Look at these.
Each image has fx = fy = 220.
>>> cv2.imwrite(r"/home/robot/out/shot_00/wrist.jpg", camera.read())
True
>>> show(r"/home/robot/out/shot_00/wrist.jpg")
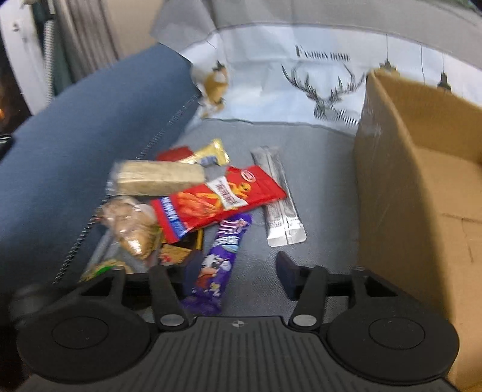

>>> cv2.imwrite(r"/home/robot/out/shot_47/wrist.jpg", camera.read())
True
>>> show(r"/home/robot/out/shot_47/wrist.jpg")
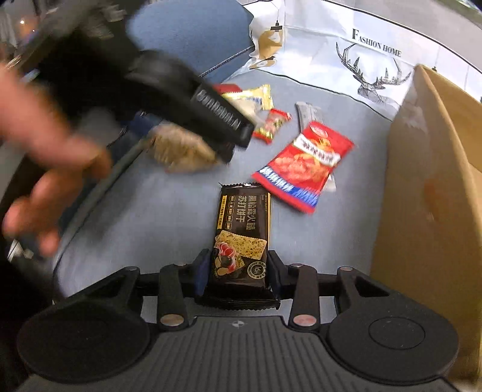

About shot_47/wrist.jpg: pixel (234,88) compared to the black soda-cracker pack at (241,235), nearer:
The black soda-cracker pack at (241,235)
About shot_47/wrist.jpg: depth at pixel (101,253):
19.0 centimetres
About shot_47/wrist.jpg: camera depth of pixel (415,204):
12.6 centimetres
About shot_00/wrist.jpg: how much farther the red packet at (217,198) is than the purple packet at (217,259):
3.9 centimetres
